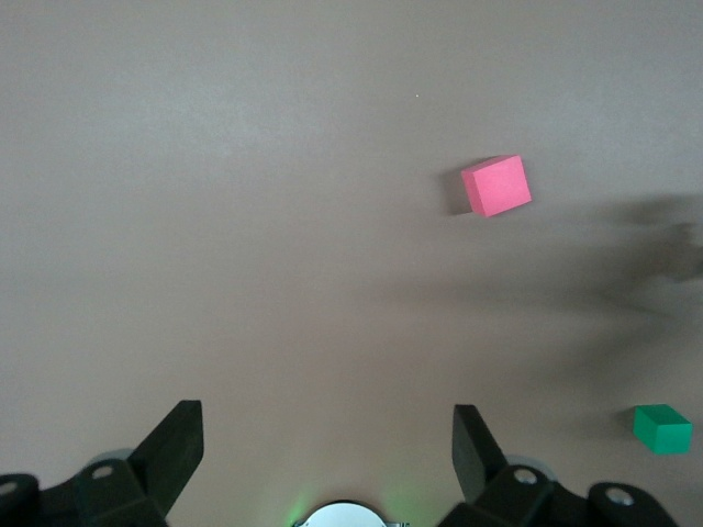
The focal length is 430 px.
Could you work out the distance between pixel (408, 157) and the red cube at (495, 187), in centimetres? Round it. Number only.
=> 12
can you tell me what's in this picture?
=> a pink cube and a green cube sit on a plain greyish surface, with black gripper fingers and a white rounded thing at the bottom edge and some shadows on the right.
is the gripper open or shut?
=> it's open, with a wide gap between its fingers.
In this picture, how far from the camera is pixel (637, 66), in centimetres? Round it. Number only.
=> 54
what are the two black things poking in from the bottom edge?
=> they're the fingers of the gripper.
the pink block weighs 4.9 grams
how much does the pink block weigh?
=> 4.9 grams
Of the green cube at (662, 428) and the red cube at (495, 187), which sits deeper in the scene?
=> green cube
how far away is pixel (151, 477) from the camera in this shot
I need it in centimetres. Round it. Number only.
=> 11
